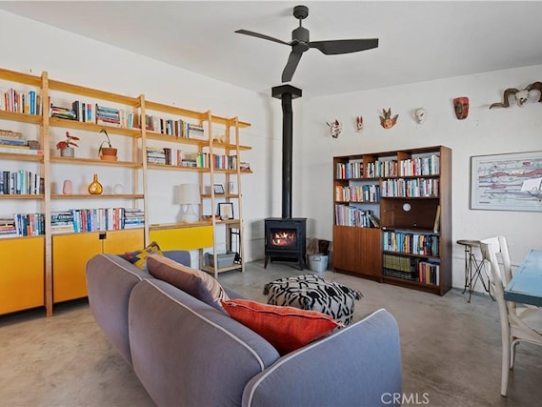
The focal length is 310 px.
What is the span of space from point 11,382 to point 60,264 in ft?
4.17

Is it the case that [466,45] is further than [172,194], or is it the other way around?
[172,194]

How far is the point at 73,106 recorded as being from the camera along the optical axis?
125 inches

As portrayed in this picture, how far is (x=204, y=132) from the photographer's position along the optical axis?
14.7ft

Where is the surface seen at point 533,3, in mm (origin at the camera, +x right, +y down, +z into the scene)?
(2164, -1646, 2566)

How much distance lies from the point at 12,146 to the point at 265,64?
2.83 meters

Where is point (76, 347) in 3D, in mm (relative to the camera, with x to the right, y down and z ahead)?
(-1464, 1084, 2366)

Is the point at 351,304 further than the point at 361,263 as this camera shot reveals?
No

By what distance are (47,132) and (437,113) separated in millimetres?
4534

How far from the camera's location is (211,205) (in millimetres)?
4242

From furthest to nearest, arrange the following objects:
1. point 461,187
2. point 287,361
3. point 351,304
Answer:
1. point 461,187
2. point 351,304
3. point 287,361

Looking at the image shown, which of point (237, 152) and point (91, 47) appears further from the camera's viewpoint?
point (237, 152)

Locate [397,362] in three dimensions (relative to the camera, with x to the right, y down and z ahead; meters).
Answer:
(0.49, 0.62, 1.22)

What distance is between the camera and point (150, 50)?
3.68 m

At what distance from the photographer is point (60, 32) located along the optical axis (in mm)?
3264

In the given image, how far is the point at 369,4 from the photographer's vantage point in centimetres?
268

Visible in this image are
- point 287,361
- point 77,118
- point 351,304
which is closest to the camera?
point 287,361

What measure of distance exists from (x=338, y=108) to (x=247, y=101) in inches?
58.9

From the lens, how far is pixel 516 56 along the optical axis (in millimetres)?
3439

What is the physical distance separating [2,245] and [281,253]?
3247 mm

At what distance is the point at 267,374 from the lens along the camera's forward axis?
2.74 ft

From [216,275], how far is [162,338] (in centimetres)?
311

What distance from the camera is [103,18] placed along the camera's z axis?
3.02m
